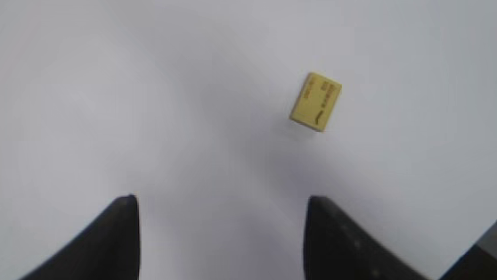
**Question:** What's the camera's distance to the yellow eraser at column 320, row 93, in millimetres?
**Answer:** around 272 millimetres

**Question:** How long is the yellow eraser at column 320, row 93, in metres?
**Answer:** around 0.03 metres

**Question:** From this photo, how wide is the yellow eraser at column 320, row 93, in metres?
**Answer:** around 0.02 metres

